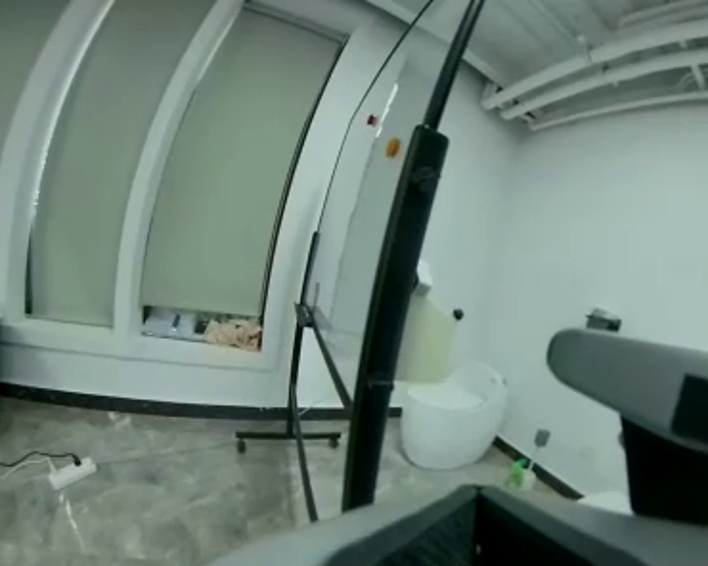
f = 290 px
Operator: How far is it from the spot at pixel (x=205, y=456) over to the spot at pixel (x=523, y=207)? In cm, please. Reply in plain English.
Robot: Straight-line distance, the spot at pixel (x=205, y=456) to the spot at pixel (x=523, y=207): 237 cm.
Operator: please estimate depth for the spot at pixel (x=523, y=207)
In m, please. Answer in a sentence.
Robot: The spot at pixel (x=523, y=207) has a depth from the camera of 1.81 m.
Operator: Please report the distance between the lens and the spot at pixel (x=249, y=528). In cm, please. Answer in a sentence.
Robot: The spot at pixel (x=249, y=528) lies at roughly 83 cm from the camera.
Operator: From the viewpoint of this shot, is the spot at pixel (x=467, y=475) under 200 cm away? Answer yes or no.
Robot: yes
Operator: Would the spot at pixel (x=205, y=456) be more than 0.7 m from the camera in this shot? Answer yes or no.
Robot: yes
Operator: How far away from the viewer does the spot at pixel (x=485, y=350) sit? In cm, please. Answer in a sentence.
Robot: From the viewpoint of this photo, the spot at pixel (x=485, y=350) is 182 cm away.
